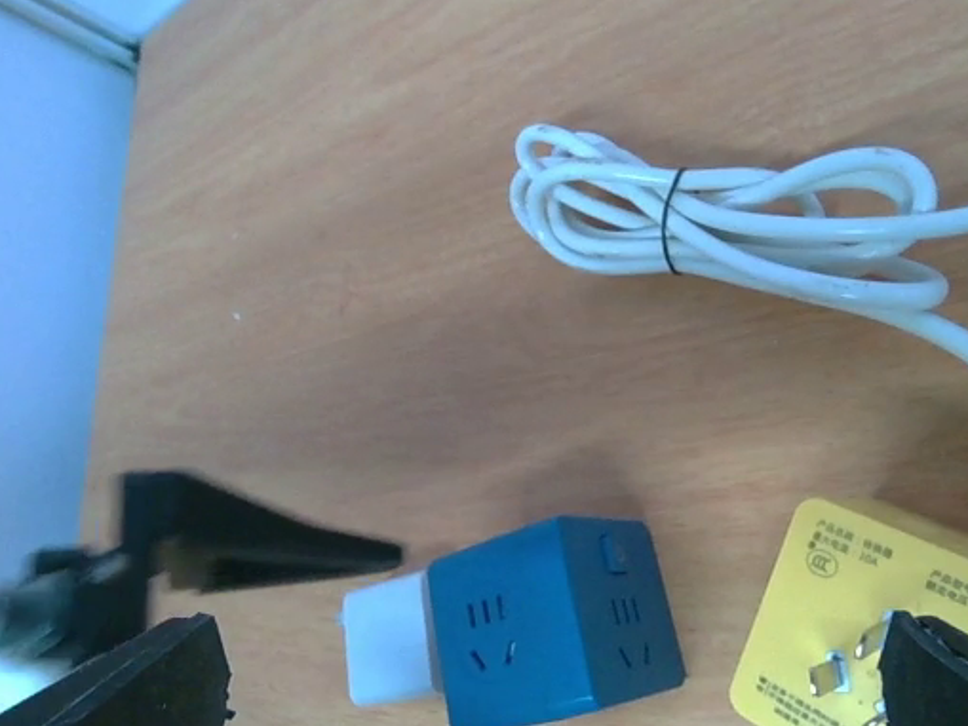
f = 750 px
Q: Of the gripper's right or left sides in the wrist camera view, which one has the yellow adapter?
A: right
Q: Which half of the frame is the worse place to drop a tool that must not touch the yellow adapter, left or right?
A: right
